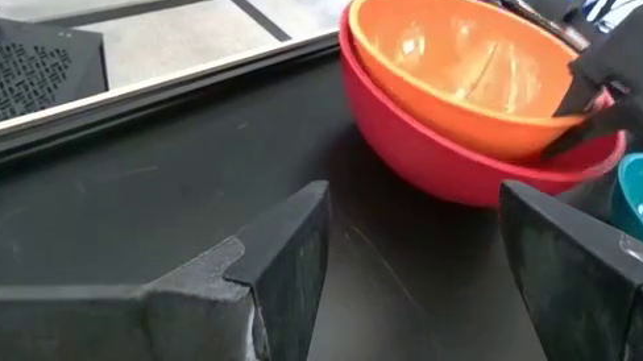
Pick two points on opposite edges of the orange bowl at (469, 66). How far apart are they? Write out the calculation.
Actual size ≈ 20.0 cm
Edge pixels: (349, 10), (574, 123)
Size in pixels = sqrt((574 - 349)^2 + (123 - 10)^2) = 252 px
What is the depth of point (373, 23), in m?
0.396
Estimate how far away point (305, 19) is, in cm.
234.9
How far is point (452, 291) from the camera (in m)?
0.326
